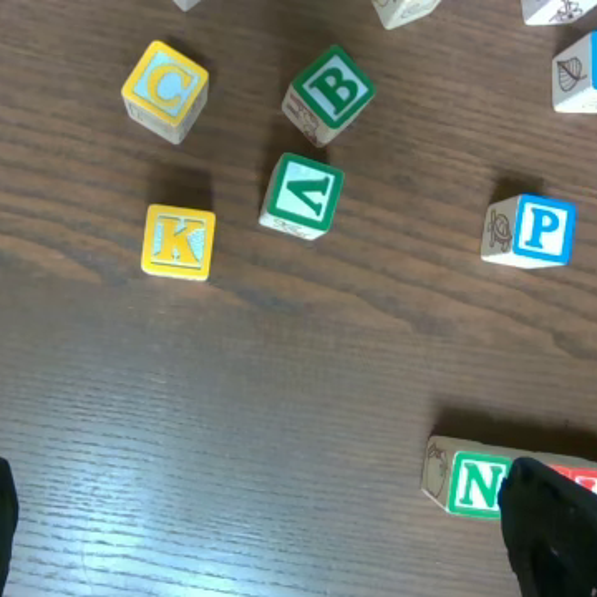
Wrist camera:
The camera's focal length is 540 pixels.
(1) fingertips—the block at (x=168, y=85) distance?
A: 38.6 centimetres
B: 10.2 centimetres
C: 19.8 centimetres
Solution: C: 19.8 centimetres
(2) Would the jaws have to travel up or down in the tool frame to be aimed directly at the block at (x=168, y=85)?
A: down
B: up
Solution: B: up
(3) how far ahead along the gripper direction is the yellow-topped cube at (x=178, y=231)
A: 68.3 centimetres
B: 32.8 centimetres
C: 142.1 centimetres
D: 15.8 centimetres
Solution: D: 15.8 centimetres
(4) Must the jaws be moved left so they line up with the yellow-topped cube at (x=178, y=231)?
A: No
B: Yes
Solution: B: Yes
